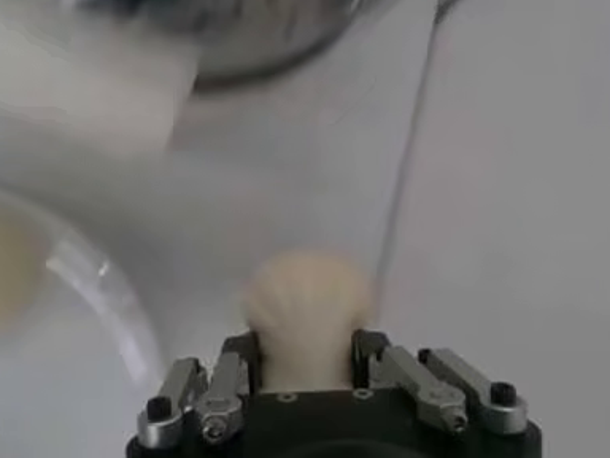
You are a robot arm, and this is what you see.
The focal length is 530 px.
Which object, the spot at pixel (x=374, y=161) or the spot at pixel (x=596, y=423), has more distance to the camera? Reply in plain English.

The spot at pixel (x=596, y=423) lies farther out.

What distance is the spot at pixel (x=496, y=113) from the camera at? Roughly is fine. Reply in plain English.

About 57 cm from the camera.

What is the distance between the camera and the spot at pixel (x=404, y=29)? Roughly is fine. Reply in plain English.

Estimated at 53 cm.

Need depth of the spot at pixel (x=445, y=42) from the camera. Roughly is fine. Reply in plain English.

Somewhere near 55 cm.

